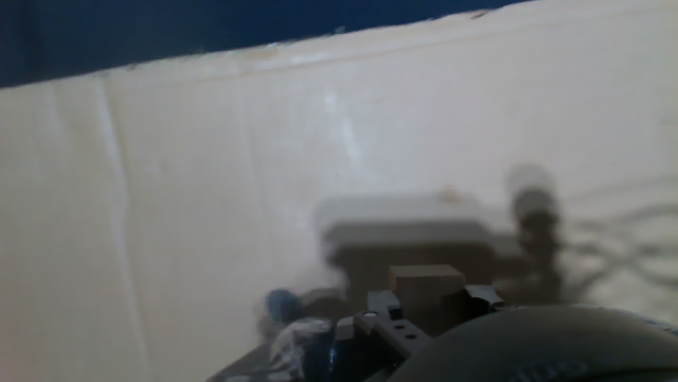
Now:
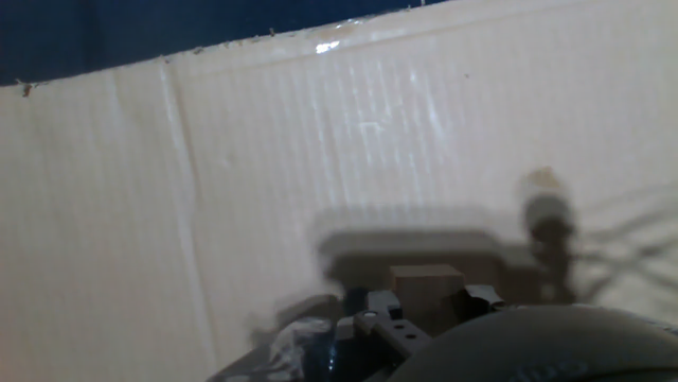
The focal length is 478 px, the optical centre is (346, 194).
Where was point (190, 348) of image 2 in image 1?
[120, 340]
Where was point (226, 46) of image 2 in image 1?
[157, 63]
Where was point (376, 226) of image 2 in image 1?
[294, 233]
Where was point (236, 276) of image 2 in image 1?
[164, 275]
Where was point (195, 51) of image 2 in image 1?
[129, 68]
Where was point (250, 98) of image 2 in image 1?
[180, 112]
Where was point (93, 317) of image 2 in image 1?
[32, 309]
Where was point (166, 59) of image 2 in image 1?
[103, 74]
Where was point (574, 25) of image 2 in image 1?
[478, 57]
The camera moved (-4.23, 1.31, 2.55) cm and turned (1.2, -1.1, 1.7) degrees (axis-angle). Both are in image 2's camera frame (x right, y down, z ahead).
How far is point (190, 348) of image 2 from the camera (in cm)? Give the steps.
In image 1: (120, 340)
Lens distortion: small
Without the rotation = (120, 340) rotated by (-1.2, 1.1, -1.7) degrees = (134, 356)
Disparity in x = 134 - 190 = -56 px
Pixels from centre = 134 - 346 = -212 px
Depth = (focal length * move right - pixels from centre * move ahead) / disparity = (478 * (-4.23) - (-212) * 2.55) / (-56) = (-2021.94 - (-540.6)) / (-56) = -1481.34 / (-56) = 26.5 cm
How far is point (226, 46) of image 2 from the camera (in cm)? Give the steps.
In image 1: (157, 63)
Lens distortion: small
Without the rotation = (157, 63) rotated by (-1.2, 1.1, -1.7) degrees = (165, 80)
Disparity in x = 165 - 226 = -61 px
Pixels from centre = 165 - 346 = -181 px
Depth = (focal length * move right - pixels from centre * move ahead) / disparity = (478 * (-4.23) - (-181) * 2.55) / (-61) = (-2021.94 - (-461.55)) / (-61) = -1560.39 / (-61) = 25.6 cm
